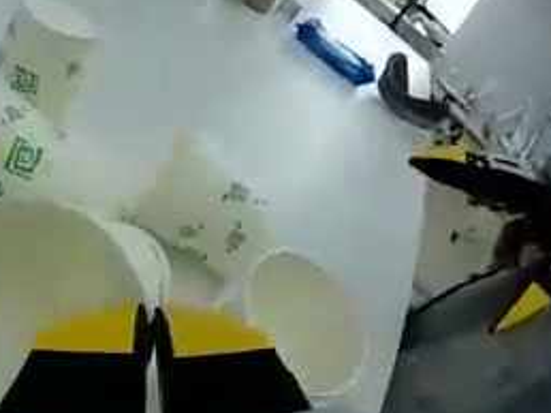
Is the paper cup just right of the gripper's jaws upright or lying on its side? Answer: Lying on its side
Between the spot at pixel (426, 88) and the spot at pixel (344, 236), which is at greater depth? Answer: spot at pixel (426, 88)
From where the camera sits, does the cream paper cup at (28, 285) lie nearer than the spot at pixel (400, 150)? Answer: yes
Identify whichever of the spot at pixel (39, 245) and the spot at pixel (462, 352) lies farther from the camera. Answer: spot at pixel (462, 352)
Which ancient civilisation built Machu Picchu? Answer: The Inca
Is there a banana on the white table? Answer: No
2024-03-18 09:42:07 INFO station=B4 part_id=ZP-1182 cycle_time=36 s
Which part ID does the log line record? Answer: ZP-1182
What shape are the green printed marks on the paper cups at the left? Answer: Square spirals
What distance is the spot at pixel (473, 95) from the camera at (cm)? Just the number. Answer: 485.5
